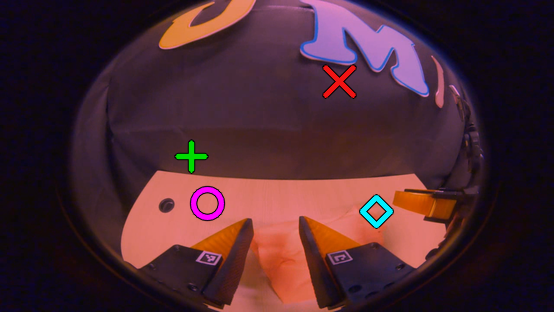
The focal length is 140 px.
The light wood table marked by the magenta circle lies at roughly thirty-four centimetres from the camera.
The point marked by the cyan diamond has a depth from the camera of thirty-three centimetres.
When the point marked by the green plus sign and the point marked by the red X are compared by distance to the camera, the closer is the point marked by the red X.
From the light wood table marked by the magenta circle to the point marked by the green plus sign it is seventeen centimetres.
